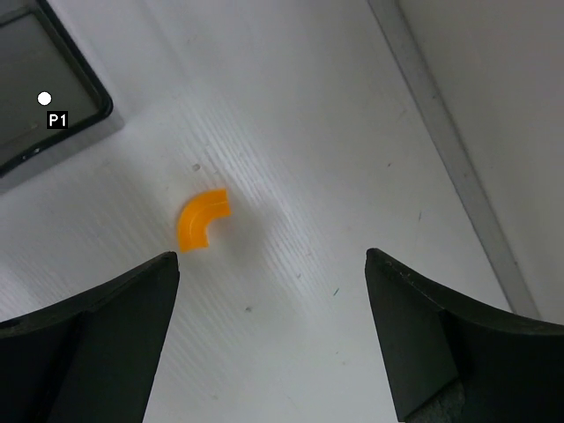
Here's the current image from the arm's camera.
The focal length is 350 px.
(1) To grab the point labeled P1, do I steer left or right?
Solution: Left
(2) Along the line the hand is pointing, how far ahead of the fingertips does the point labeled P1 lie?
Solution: 7.7 cm
